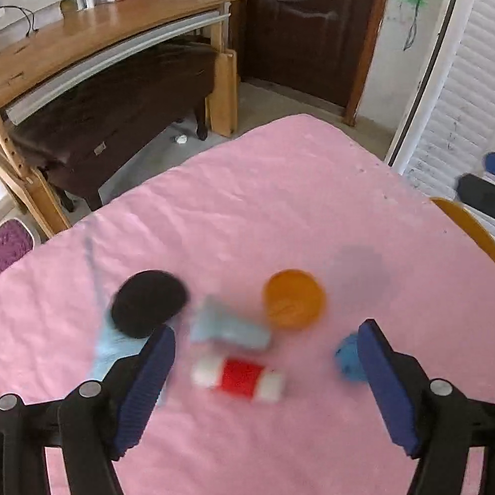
### How wide does the hand have to open to take the orange cup near (293, 299)?
1.7 inches

### distance from the orange cup near (293, 299) to the black disc near (148, 304)?
3.9 inches

### If I'm looking through this camera, how far away is the orange cup near (293, 299)?
7.9 inches

